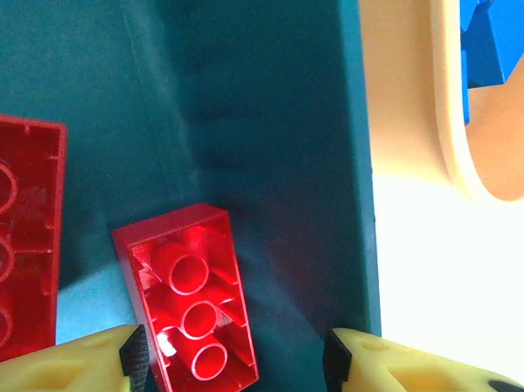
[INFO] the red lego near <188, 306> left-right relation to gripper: Left.
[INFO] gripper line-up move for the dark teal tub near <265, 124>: 0.7 cm to the right; 5.3 cm up.
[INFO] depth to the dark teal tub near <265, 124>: 9.0 cm.
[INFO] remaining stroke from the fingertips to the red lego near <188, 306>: 1.5 cm.
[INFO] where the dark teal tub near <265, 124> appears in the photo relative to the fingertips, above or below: Above.
